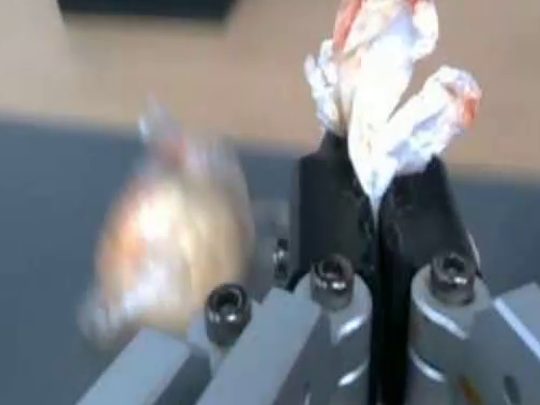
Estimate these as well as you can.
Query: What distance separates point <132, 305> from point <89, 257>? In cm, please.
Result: Approx. 9.5 cm.
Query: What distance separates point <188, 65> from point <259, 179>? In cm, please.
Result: Approx. 16.0 cm.
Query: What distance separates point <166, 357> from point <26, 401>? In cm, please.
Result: Approx. 25.0 cm.
